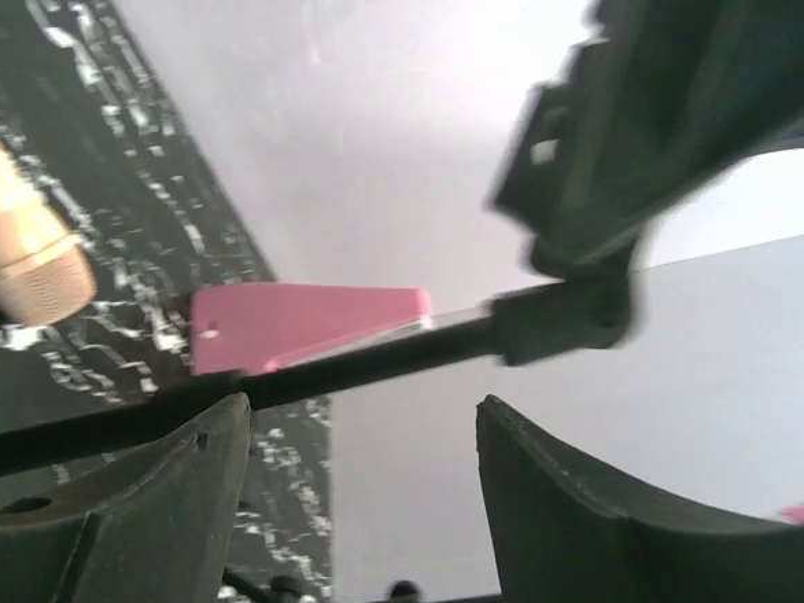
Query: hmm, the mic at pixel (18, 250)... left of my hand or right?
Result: left
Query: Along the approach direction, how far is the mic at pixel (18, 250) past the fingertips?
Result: 10 cm
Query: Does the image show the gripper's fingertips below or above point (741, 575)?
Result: above
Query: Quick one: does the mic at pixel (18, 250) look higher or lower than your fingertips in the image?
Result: higher
